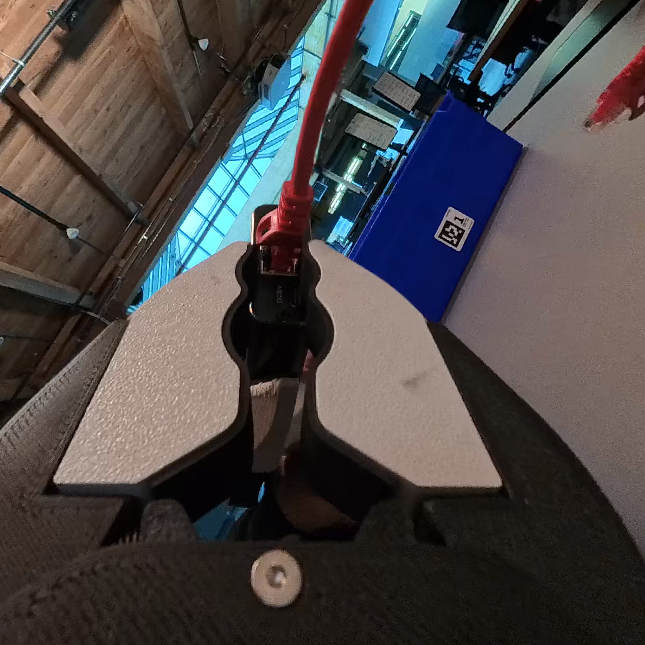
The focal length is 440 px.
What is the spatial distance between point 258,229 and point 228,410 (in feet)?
0.258

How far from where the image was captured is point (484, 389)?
0.277ft

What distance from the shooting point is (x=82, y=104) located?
11.342ft

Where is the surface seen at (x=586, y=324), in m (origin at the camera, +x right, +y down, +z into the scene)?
(0.123, -0.001, 0.225)

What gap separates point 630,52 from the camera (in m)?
0.349

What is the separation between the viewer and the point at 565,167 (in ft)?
1.149

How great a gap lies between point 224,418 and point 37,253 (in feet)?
16.275

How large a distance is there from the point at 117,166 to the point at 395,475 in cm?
529.0

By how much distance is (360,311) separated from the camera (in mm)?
99

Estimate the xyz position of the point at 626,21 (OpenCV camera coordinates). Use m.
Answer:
(0.270, -0.273, 0.396)

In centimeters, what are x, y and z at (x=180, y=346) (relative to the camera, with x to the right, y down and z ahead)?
(-2.9, 0.4, 8.6)

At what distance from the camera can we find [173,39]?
412.3 centimetres

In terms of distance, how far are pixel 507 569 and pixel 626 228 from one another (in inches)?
9.13

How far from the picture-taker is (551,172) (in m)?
0.374

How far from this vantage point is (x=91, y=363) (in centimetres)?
8.0

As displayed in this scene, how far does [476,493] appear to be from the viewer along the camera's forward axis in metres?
0.069

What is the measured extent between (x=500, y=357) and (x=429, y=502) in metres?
0.240

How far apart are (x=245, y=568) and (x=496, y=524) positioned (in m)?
0.034
